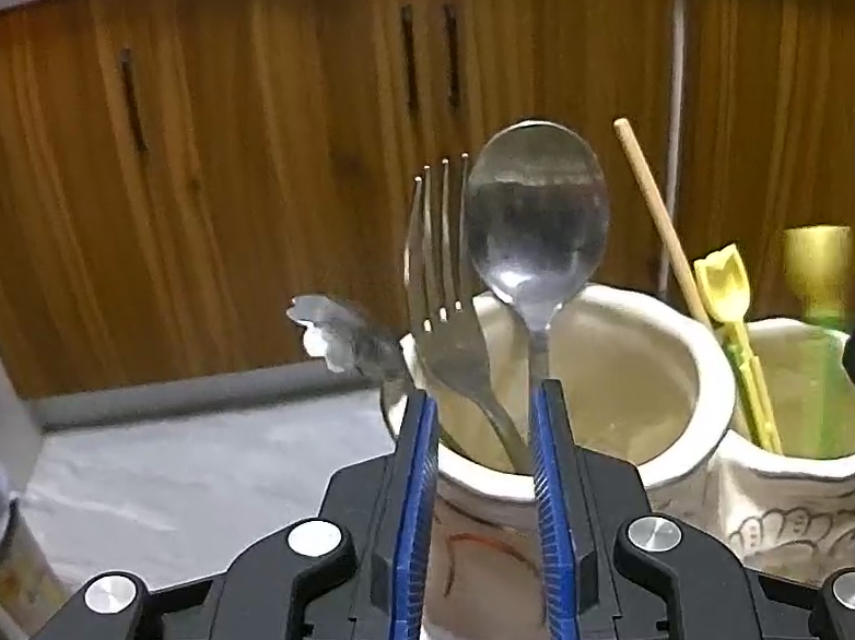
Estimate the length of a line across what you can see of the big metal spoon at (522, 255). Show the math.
Real size ≈ 3.4 cm
Edge pixels: (470, 255), (601, 255)
Size in the image = 601 − 470 = 131 px
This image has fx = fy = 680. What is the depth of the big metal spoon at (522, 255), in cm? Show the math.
Distance from the camera = focal length × real size ÷ size in the image = 680 × 3.4 ÷ 131 = 17.6 cm
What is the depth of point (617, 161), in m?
1.09
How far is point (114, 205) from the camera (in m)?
0.89
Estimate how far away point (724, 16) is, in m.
0.90
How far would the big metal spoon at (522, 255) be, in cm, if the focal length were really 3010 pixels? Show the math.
Distance from the camera = focal length × real size ÷ size in the image = 3010 × 3.4 ÷ 131 = 78.1 cm
